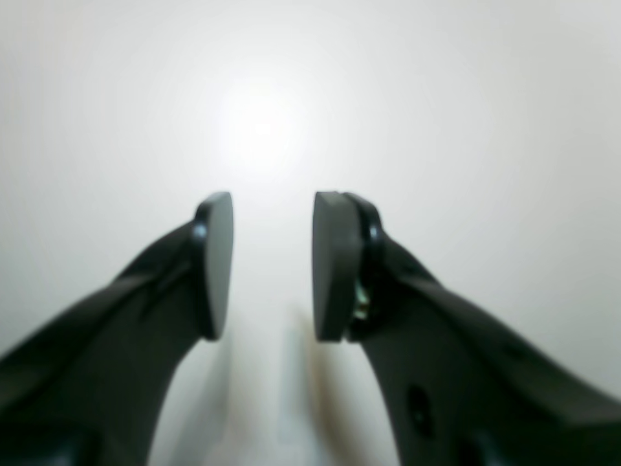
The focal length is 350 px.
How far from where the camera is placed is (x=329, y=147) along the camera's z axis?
202 mm

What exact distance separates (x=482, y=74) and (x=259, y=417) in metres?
0.23

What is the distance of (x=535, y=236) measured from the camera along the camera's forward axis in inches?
7.99

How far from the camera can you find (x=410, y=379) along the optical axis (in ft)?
0.25

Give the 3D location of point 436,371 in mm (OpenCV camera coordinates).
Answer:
(23, 26, 67)

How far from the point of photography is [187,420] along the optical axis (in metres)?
0.17

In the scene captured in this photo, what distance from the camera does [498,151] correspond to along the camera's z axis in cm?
21.0

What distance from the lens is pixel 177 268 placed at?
0.253ft

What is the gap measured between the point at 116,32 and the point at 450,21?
0.668ft

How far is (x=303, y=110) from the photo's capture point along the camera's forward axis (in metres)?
0.20

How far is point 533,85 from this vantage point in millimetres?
220

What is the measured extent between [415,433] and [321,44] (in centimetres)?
20.8

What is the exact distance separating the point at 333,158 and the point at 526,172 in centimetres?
10.9

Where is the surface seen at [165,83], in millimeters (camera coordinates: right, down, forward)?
(-85, -88, 200)

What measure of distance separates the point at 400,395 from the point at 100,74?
227 millimetres

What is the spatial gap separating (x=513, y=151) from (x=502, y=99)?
0.03m

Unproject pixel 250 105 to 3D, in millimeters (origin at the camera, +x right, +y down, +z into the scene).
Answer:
(-35, -74, 202)

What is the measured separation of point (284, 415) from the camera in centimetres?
17.6
